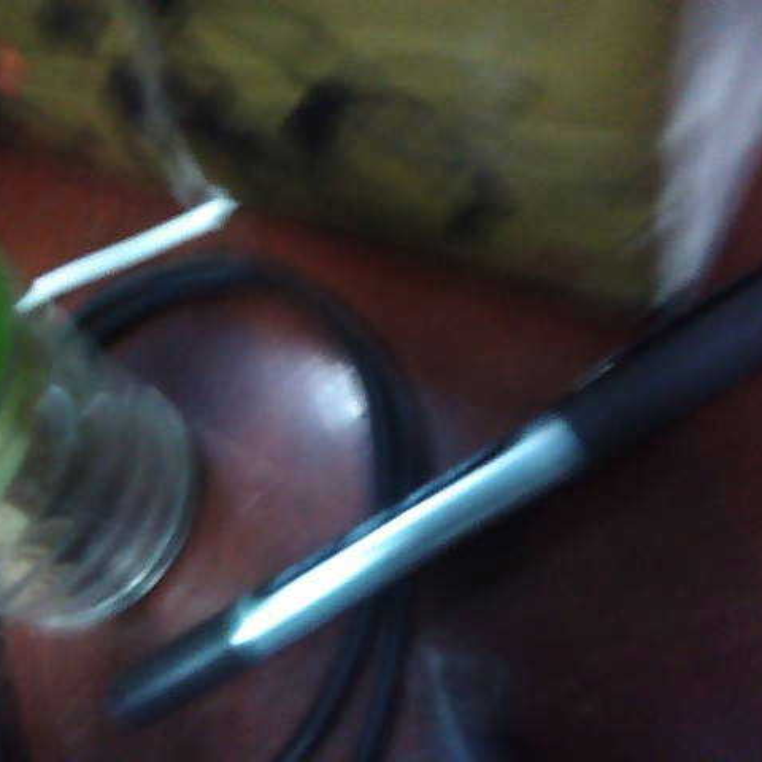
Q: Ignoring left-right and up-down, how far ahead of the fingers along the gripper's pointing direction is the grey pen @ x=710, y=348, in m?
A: Approx. 0.029 metres.
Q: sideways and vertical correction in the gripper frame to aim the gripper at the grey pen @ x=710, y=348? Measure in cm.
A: Right: 7.0 centimetres, up: 3.4 centimetres.
